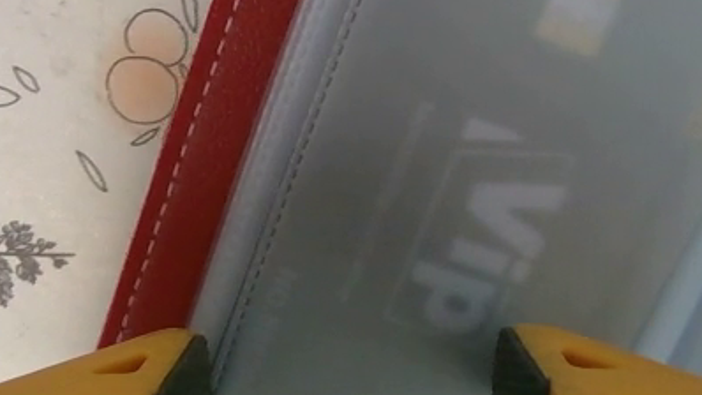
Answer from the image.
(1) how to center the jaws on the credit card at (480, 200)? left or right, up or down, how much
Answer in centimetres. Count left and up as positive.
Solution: -1.6, 2.2
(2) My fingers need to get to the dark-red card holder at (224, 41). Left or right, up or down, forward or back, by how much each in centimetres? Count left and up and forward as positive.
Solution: 1.7, 4.0, 1.6
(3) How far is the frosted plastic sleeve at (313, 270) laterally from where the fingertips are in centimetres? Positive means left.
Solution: 0.5
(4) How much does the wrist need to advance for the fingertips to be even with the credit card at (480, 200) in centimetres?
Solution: 0.6
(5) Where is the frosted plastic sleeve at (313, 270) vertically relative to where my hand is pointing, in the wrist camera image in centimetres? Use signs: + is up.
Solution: 1.3
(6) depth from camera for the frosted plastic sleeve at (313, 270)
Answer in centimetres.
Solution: 9.1
